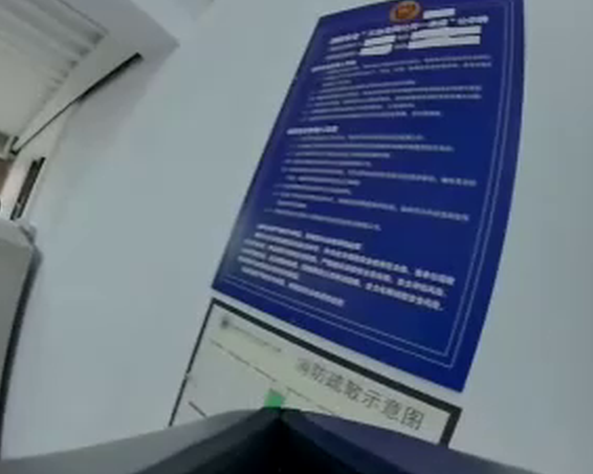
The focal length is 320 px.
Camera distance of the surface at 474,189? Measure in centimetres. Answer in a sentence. In this image, the depth of the surface at 474,189 is roughly 24.9 cm.
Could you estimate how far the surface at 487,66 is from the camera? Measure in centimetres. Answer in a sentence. The estimated depth of the surface at 487,66 from the camera is 27.6 cm.
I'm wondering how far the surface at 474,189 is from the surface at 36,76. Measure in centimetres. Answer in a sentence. distance from the surface at 36,76 to the surface at 474,189 is roughly 301.1 cm
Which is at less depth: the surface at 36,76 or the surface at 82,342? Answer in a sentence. Of the surface at 82,342 and the surface at 36,76, the one nearer the lens is the surface at 82,342.
